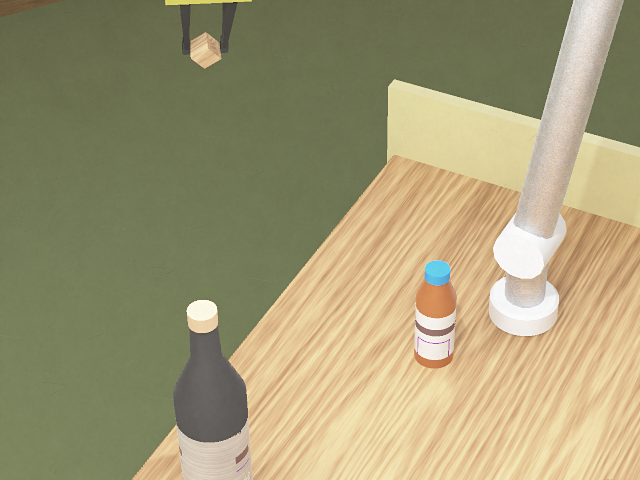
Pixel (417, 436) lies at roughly 1.7 m from the camera.
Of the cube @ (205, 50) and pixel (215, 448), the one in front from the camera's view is pixel (215, 448).
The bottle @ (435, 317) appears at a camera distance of 1.7 m.
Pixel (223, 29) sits 1.8 m from the camera.
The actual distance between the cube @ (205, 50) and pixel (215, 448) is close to 0.6 m.
